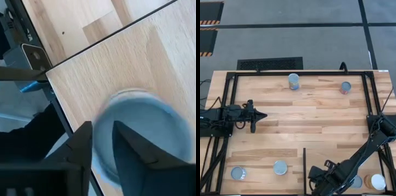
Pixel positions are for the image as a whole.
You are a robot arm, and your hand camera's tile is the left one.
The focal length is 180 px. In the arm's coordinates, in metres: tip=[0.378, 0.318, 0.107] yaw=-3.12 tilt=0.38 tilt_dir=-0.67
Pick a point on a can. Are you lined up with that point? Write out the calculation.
Can: at (155, 135)
Where the gripper would land: (111, 115)
Offset right in the picture ≈ 0.036 m
Offset up in the picture ≈ -0.016 m
Picture right, in the arm's axes = (cos(yaw), sin(yaw)) = (cos(-3.12), sin(-3.12)) = (-1.000, -0.022)
Picture up, in the arm's axes = (-sin(yaw), cos(yaw)) = (0.022, -1.000)
Move = offset right × picture right + offset up × picture up = 0.036 × (-1.000, -0.022) + (-0.016) × (0.022, -1.000) = (-0.036, 0.015) m
Goal = tip + move = (0.378, 0.318) + (-0.036, 0.015) = (0.342, 0.333) m
Distance to move = √((-0.036)² + 0.015²) = 0.039 m
Lined up (within 0.02 m)? 0.039 ≥ 0.02, so no
